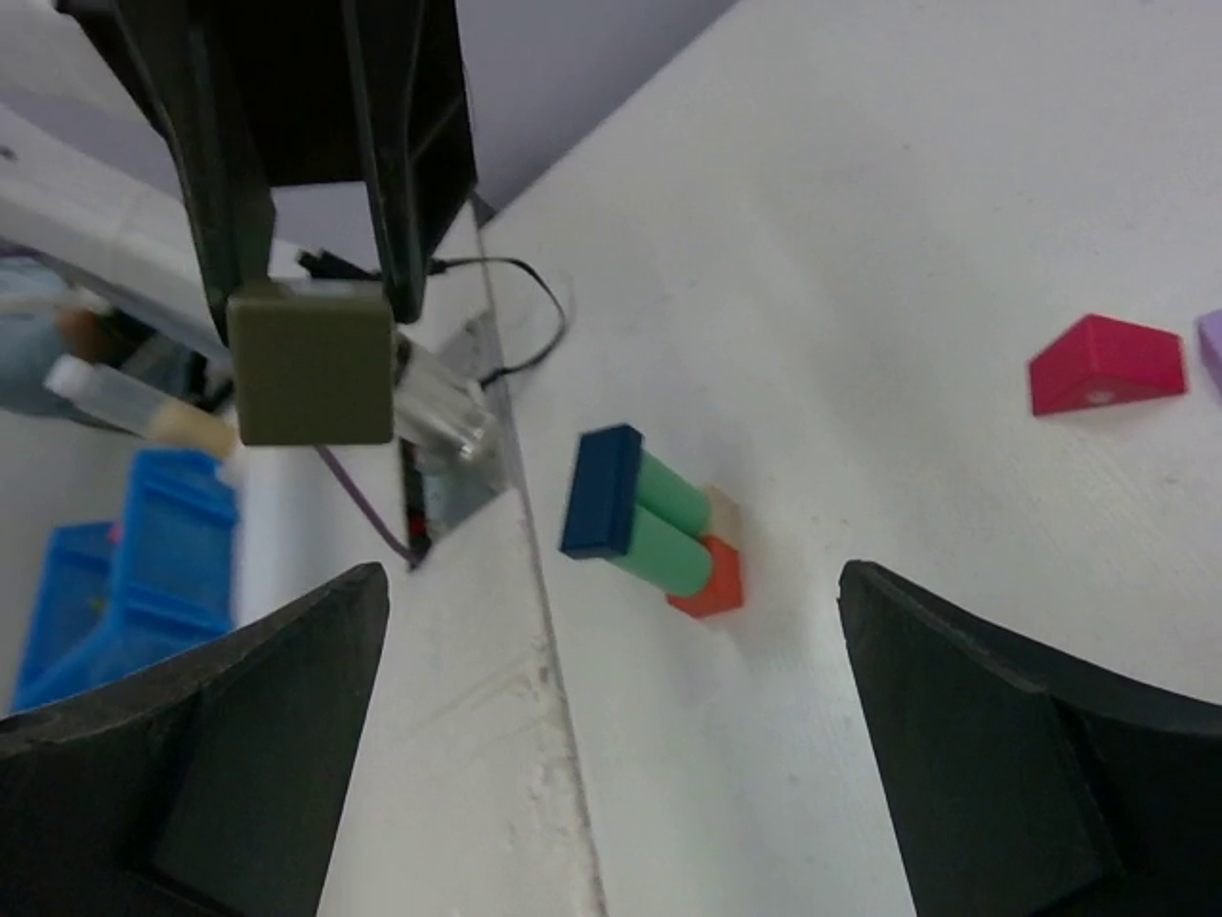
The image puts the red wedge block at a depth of 30 centimetres.
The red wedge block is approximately 4 centimetres in width.
